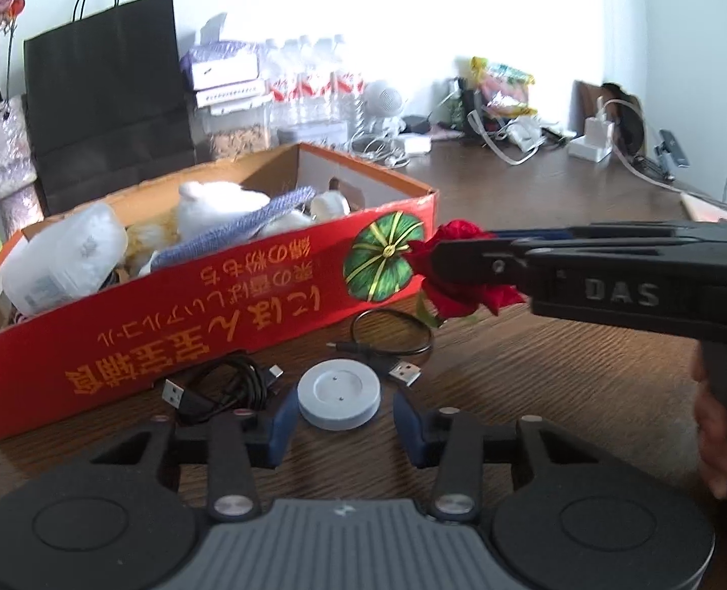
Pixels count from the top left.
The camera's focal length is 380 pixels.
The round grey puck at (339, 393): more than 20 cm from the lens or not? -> no
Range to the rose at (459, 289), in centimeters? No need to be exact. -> Estimated at 17 cm.
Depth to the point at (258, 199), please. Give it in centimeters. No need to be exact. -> I'd say 23 cm.
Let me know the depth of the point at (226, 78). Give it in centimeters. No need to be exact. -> Looks like 45 cm.
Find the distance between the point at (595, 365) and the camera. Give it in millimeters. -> 192 mm from the camera.
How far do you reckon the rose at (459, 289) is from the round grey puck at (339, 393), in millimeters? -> Looks like 73 mm.
